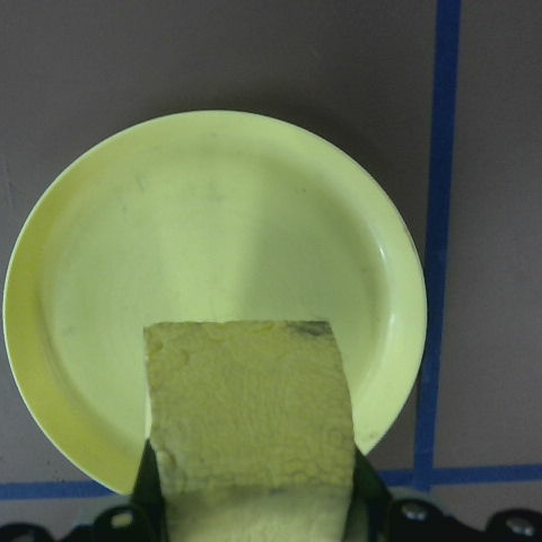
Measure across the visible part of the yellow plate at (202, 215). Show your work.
Physical size ≈ 18.3 cm
Opposite edges: (4, 328), (418, 258)
Size in the image = √((418 - 4)² + (328 - 258)²) = 420 px
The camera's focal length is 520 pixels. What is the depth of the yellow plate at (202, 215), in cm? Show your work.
Distance = focal length × physical size / size in the image = 520 × 18.3 / 420 = 22.7 cm
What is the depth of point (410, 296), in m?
0.233
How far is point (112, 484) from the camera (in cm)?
24.7
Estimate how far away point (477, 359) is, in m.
0.254
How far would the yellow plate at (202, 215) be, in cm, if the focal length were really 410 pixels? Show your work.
Distance = focal length × physical size / size in the image = 410 × 18.3 / 420 = 17.9 cm
